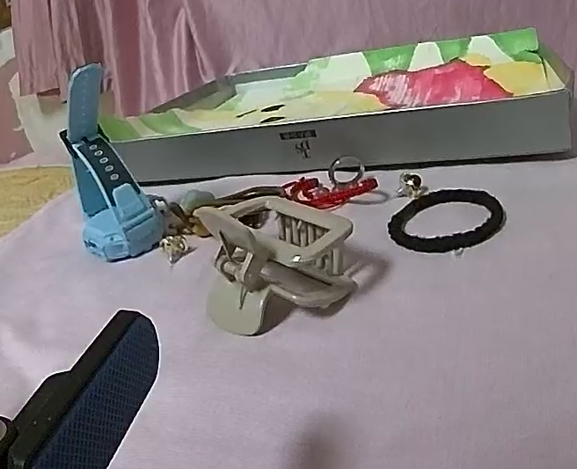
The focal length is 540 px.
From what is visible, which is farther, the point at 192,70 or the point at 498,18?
the point at 192,70

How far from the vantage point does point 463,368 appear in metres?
0.164

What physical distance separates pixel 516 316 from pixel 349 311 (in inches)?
2.48

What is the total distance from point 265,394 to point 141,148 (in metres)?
0.245

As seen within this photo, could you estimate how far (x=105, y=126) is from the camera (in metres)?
0.418

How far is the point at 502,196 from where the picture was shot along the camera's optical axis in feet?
0.849

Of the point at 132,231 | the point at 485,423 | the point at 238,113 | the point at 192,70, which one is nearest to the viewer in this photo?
the point at 485,423

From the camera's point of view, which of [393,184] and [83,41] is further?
[83,41]

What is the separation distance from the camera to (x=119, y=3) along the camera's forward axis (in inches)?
44.82

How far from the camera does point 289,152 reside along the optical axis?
33.1cm

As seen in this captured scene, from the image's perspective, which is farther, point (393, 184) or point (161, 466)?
point (393, 184)

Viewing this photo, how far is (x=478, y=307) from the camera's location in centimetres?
18.9

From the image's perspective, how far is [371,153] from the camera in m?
0.313

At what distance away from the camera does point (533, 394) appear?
0.144 m

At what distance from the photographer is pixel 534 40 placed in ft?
1.485

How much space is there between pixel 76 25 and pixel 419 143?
1.465 m

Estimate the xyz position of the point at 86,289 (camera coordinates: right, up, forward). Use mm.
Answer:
(-105, -30, 266)

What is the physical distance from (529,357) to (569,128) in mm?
164

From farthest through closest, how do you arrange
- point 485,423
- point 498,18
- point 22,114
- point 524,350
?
point 22,114 → point 498,18 → point 524,350 → point 485,423

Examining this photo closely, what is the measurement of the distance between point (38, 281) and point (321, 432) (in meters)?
0.199

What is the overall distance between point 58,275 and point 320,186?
0.518 ft

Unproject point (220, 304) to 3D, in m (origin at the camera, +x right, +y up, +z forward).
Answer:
(-0.028, -0.029, 0.218)

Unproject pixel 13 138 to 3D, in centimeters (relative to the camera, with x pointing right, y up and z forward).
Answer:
(-107.5, 32.7, 187.6)
